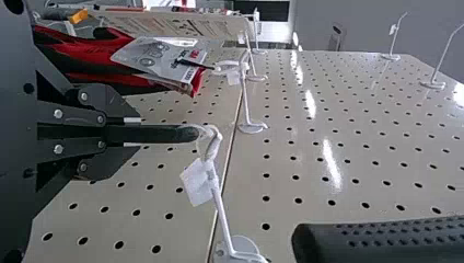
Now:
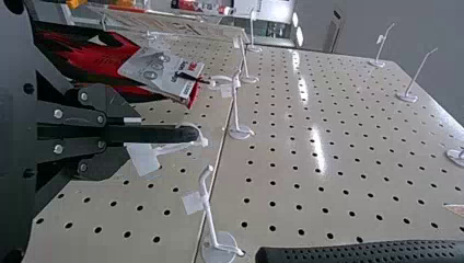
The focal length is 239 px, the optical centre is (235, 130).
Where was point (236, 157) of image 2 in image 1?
[250, 151]
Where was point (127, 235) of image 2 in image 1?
[119, 245]
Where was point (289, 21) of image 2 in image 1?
[289, 41]
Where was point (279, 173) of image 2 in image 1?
[302, 166]
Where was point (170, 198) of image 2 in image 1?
[172, 200]
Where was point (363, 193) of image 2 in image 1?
[409, 183]
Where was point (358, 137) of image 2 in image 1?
[388, 125]
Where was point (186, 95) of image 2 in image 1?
[188, 81]
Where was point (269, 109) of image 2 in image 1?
[282, 103]
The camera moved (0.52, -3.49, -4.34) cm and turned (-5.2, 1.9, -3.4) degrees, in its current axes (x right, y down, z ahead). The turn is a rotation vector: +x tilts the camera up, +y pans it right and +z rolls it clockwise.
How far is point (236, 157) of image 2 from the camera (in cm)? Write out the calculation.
Match in image 1: (250, 151)
Lens distortion: small
Without the rotation = (250, 151) rotated by (5.2, -1.9, 3.4) degrees = (241, 130)
Shift in y = 130 − 157 = -27 px
Pixels from centre = 130 − 130 = 0 px
Depth = (focal length × move down − pixels from centre × move ahead) ÷ shift = (239 × (-3.49) − 0 × (-4.34)) ÷ (-27) = (-834.11 − 0) ÷ (-27) = -834.11 ÷ (-27) = 30.9 cm
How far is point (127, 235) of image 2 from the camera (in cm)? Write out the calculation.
Match in image 1: (119, 245)
Lens distortion: small
Without the rotation = (119, 245) rotated by (5.2, -1.9, 3.4) degrees = (108, 214)
Shift in y = 214 − 235 = -21 px
Pixels from centre = 214 − 130 = 84 px
Depth = (focal length × move down − pixels from centre × move ahead) ÷ shift = (239 × (-3.49) − 84 × (-4.34)) ÷ (-21) = (-834.11 − (-364.56)) ÷ (-21) = -469.55 ÷ (-21) = 22.4 cm
